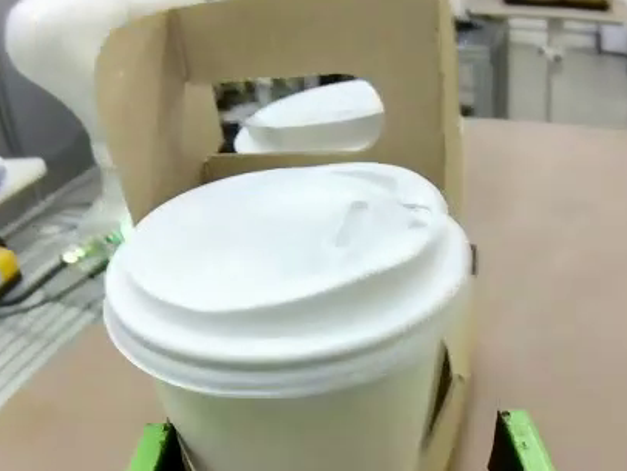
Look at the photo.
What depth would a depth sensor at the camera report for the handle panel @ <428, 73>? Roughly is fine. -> Approx. 16 cm.
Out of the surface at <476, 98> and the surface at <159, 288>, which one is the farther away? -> The surface at <476, 98>.
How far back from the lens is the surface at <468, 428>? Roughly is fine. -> Approx. 28 cm.
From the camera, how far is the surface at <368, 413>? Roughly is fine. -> Approx. 12 cm.
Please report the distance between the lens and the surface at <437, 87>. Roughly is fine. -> Approx. 16 cm.
